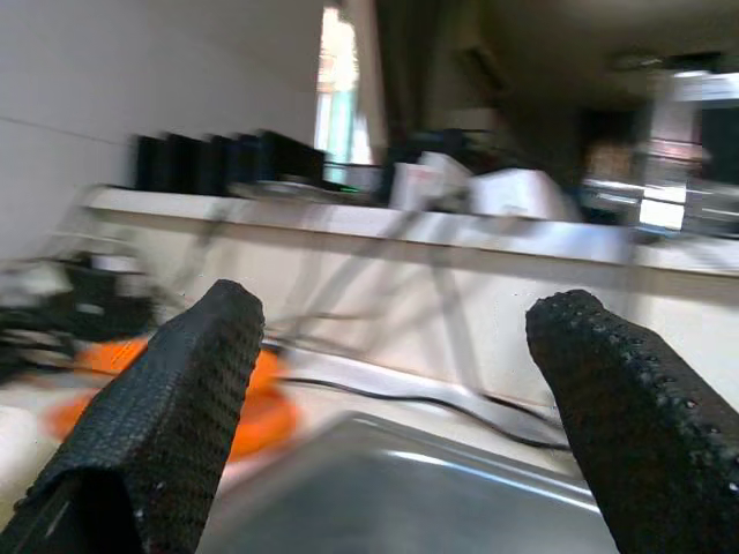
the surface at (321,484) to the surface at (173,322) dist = 0.37 meters
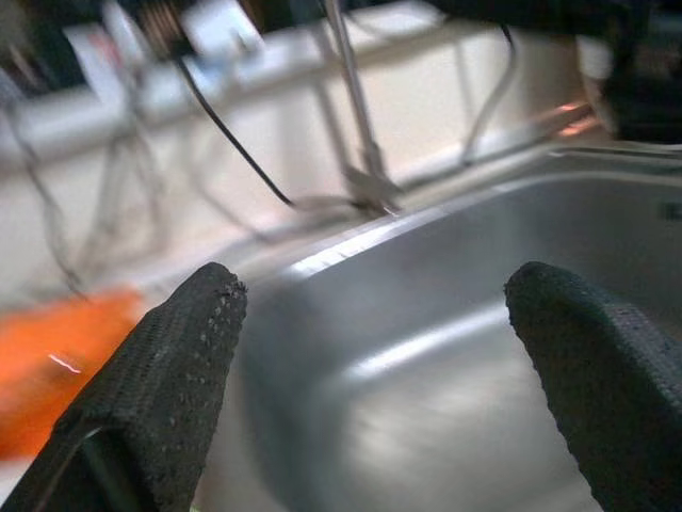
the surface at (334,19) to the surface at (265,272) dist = 0.29 meters
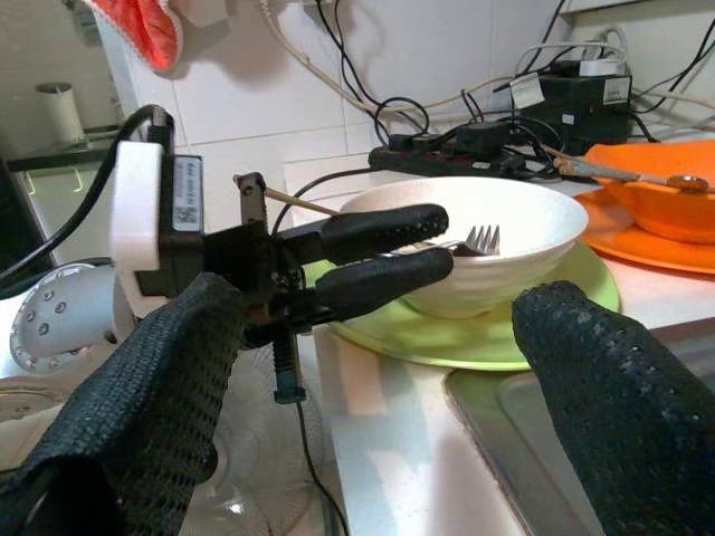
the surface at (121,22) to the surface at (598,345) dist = 0.85 meters
